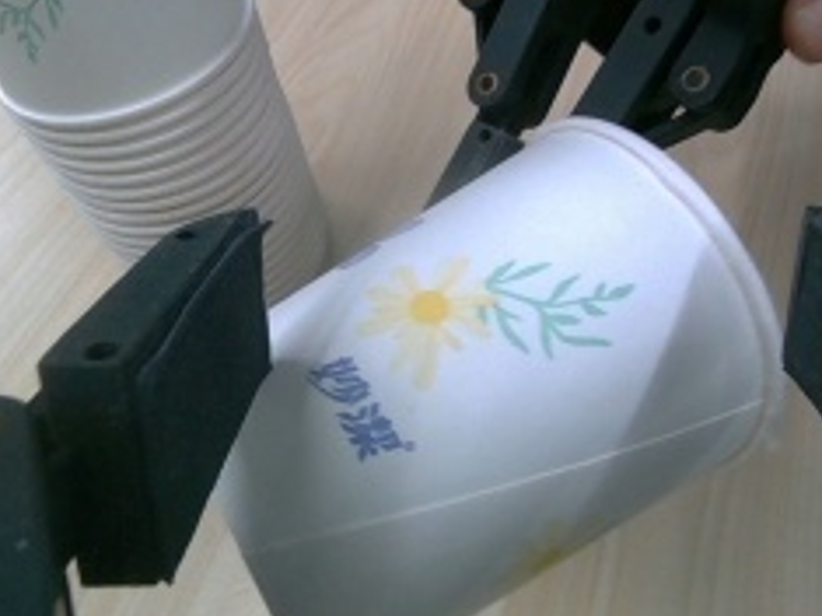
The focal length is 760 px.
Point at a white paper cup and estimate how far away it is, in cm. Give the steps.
Position in the image: (526, 358)
Edge pixels: (234, 535), (733, 237)
Apparent span = sqrt((733 - 234)^2 + (535 - 237)^2) = 581 px
Real span: about 7.2 cm
Distance from the camera = focal length * real span / apparent span = 760 * 7.2 / 581 = 9.4 cm
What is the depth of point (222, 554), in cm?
21.5
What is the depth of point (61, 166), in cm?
20.6
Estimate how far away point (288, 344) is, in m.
0.099
